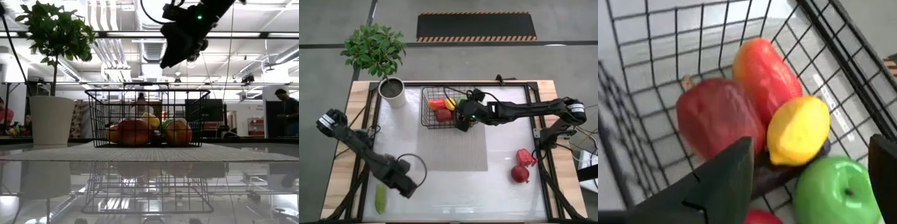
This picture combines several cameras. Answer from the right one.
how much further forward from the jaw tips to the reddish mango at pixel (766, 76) 17.9cm along the approach axis.
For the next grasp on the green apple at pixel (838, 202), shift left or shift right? It's right for the green apple at pixel (838, 202).
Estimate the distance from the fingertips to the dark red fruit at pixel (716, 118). I'd put it at 15.1cm.
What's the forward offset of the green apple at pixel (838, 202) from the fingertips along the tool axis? Around 9.8cm forward.
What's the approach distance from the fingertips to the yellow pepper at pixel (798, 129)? Something like 12.7cm.
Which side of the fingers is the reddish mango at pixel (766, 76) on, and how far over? Estimate: 3.4cm left.
